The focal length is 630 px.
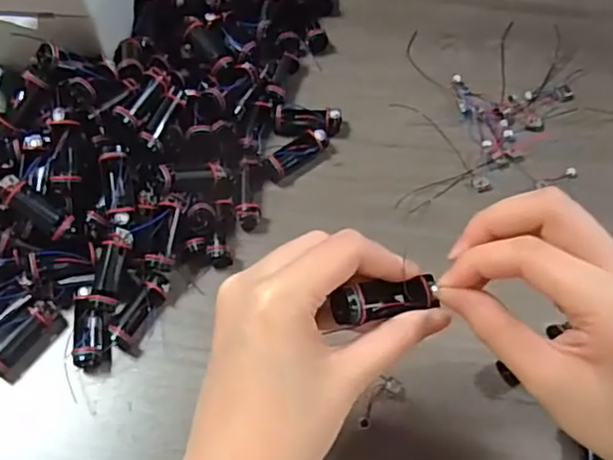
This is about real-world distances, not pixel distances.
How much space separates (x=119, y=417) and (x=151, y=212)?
124mm

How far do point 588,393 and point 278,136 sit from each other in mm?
270

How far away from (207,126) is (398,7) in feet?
0.69

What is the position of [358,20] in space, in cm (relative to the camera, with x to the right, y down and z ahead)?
(4.0, -16.7, 50.9)

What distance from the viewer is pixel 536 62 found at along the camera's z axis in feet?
1.58

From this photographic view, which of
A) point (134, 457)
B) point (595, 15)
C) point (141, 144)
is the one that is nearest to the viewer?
point (134, 457)

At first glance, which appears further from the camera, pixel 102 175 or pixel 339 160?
pixel 339 160

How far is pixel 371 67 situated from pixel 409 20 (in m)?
0.06

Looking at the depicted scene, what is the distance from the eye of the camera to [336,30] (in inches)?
19.81

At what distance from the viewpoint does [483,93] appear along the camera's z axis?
469 millimetres

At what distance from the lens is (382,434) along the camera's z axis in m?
0.35

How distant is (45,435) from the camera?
13.77 inches

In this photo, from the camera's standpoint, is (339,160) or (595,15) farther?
(595,15)

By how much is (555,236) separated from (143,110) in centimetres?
25.3

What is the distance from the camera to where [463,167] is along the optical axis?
0.44 meters

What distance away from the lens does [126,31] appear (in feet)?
1.49

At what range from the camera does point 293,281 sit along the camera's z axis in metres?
0.24

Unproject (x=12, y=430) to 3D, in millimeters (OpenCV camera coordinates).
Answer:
(-168, 114, 350)

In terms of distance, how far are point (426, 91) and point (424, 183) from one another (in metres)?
0.08

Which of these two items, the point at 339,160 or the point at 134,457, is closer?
the point at 134,457

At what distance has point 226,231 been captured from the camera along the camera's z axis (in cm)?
41.0

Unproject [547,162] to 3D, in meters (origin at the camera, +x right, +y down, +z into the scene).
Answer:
(0.162, -0.046, 0.437)

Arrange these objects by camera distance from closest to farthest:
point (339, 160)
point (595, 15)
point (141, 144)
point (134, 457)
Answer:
point (134, 457) → point (141, 144) → point (339, 160) → point (595, 15)
